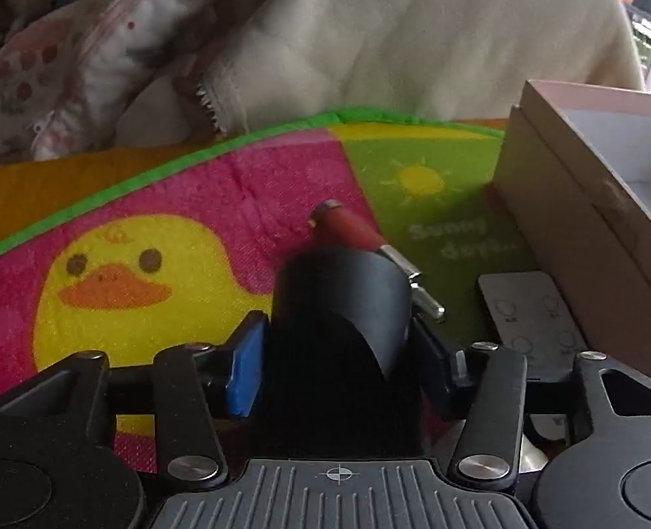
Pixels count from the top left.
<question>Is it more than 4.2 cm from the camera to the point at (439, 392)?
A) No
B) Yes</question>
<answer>B</answer>
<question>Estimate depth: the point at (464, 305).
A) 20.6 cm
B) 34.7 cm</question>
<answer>A</answer>
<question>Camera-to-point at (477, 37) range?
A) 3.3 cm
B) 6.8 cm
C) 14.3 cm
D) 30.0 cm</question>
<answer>D</answer>
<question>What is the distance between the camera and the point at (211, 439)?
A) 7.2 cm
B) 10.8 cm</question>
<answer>A</answer>
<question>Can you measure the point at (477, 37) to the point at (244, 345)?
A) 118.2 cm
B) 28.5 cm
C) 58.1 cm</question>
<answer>B</answer>
